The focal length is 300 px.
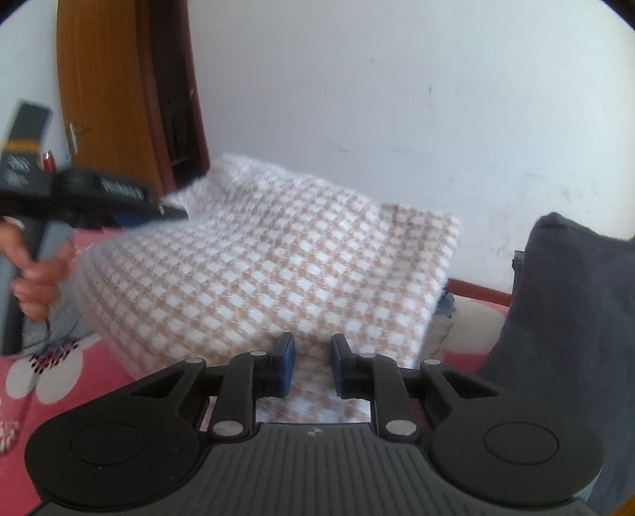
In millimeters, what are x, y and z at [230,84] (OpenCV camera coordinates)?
(-397, -883, 1141)

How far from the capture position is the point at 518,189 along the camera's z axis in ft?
2.365

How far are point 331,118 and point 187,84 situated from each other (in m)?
0.960

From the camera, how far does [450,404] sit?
6.3 centimetres

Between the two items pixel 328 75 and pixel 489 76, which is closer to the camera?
pixel 489 76

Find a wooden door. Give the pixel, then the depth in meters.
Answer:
(103, 99), 1.306 meters

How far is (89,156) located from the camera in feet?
4.301

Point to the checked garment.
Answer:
(269, 270)

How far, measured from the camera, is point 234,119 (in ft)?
4.077

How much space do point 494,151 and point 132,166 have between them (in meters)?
2.122

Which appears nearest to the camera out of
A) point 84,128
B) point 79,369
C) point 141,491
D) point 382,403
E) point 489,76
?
point 141,491

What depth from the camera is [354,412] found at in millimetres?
117

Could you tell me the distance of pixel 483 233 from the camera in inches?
34.12

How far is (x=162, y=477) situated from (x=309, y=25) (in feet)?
3.931

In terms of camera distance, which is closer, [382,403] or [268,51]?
[382,403]

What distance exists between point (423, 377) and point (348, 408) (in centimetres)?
4.6

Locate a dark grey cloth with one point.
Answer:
[567,318]

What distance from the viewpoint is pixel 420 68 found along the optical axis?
2.295 ft

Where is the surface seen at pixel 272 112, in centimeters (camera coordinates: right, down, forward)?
(-18.1, -67.7, 110.2)

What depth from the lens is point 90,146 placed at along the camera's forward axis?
129.8 cm
